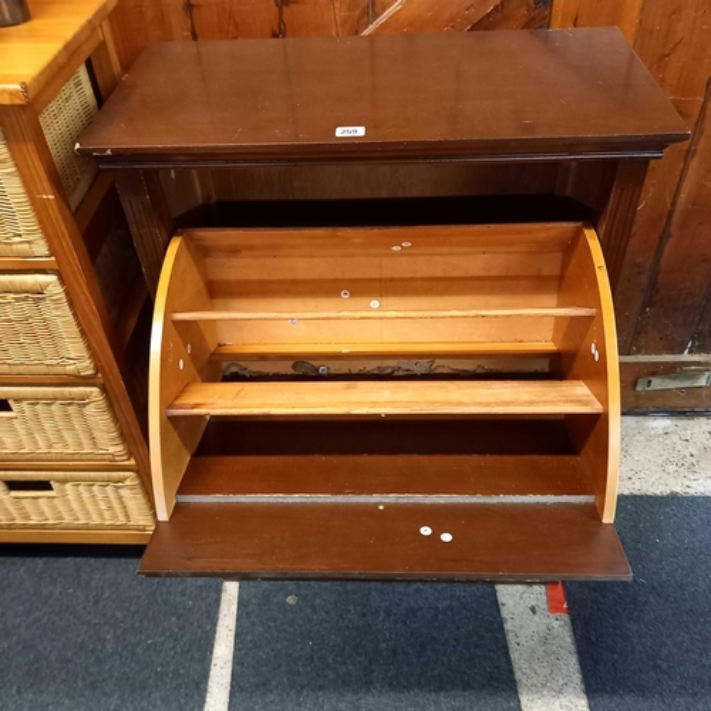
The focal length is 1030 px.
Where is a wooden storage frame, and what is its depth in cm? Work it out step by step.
Pixel: (373, 330)
Edges: (151, 373), (616, 373)
Apparent size = 616 - 151 = 465 px
Real size: about 64.0 cm
Depth = focal length * real size / apparent size = 1030 * 64.0 / 465 = 141.8 cm
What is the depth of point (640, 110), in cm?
121.5
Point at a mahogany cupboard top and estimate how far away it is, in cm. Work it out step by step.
Pixel: (386, 101)
Edges: (100, 114), (663, 97)
Apparent size = sqrt((663 - 100)^2 + (114 - 97)^2) = 563 px
Real size: about 69.5 cm
Depth = focal length * real size / apparent size = 1030 * 69.5 / 563 = 127.1 cm
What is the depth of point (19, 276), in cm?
130.4
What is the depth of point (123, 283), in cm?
153.3
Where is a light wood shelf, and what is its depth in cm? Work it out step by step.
Pixel: (384, 401)
Edges: (167, 410), (597, 401)
Apparent size = sqrt((597 - 167)^2 + (410 - 401)^2) = 430 px
Real size: about 55.0 cm
Depth = focal length * real size / apparent size = 1030 * 55.0 / 430 = 131.7 cm
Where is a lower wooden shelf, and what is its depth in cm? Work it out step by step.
Pixel: (387, 545)
Edges: (148, 545), (622, 549)
Apparent size = sqrt((622 - 148)^2 + (549 - 545)^2) = 474 px
Real size: about 59.3 cm
Depth = focal length * real size / apparent size = 1030 * 59.3 / 474 = 128.9 cm
